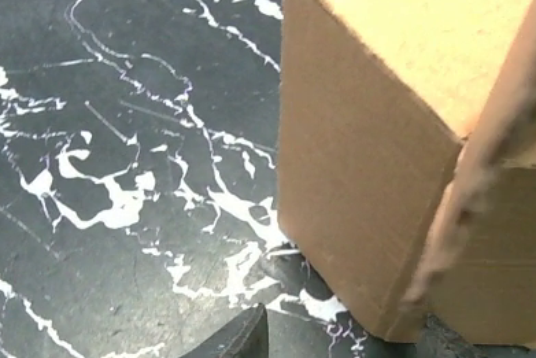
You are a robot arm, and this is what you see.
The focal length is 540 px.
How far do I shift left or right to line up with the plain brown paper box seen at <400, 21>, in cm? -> right 1.2 centimetres
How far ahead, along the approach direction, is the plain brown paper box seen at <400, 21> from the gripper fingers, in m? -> about 0.017 metres
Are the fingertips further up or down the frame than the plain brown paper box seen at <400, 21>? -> down
